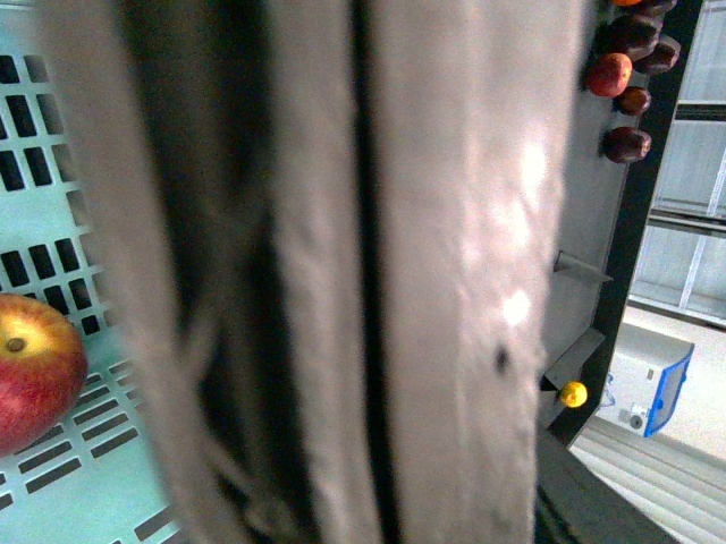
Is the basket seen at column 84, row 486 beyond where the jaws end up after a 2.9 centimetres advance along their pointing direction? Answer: Yep
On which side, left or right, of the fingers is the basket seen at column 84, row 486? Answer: Left
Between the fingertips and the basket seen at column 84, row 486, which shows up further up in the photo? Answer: The fingertips
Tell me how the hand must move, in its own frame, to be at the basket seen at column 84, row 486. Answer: Left by 13.4 centimetres, down by 11.4 centimetres and forward by 5.1 centimetres
